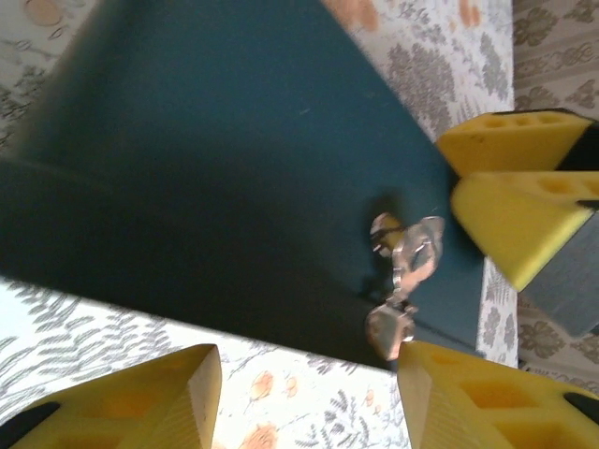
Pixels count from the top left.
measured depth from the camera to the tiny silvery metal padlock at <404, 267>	10 cm
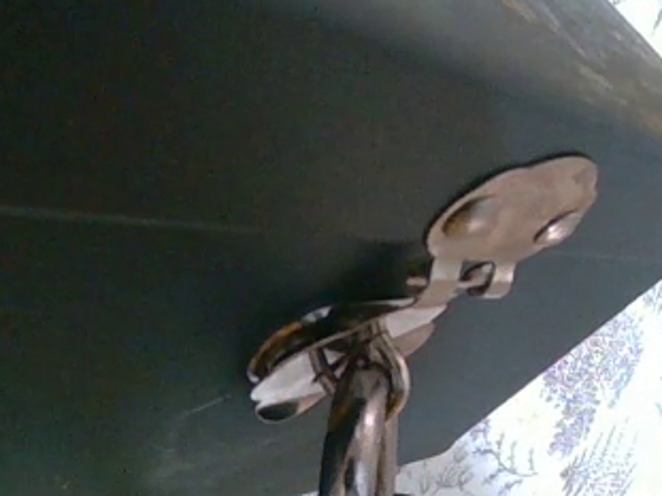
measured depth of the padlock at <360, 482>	8 cm
